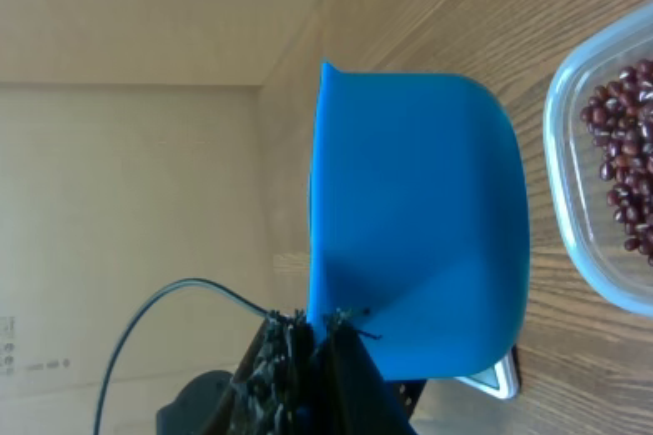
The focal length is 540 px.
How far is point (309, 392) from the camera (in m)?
0.073
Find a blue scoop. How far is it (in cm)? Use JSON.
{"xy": [420, 215], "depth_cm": 10.1}
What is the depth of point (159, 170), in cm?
114.2
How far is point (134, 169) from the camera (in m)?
1.122
